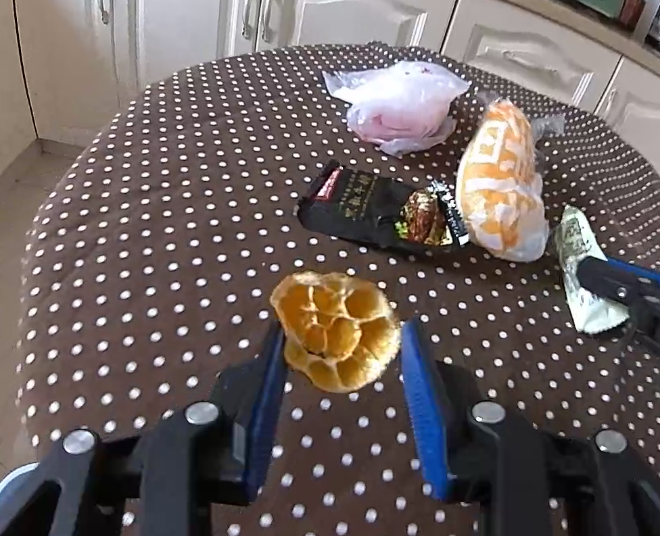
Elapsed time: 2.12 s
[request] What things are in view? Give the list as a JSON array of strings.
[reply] ["table with a brown and white polka dot cloth", "golden honeycomb-like piece", "black packet", "orange and white bag", "pinkish plastic bag", "green and white packet", "black gripper with blue-lined jaws", "part of another black and blue device", "white cabinets"]
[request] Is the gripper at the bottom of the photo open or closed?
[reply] The gripper is open.
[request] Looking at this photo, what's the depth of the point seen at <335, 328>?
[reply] 11.7 centimeters.
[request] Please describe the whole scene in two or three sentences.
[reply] A round table with a brown and white polka dot cloth stands in front of white cabinets. On it are several wrapped or bagged items and a golden, honeycomb-like piece near a gripper with blue-lined jaws. Part of another black and blue device reaches in from the right, by a green and white packet.
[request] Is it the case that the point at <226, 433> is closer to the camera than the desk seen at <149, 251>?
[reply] Yep.
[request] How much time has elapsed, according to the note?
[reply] 2.12 s
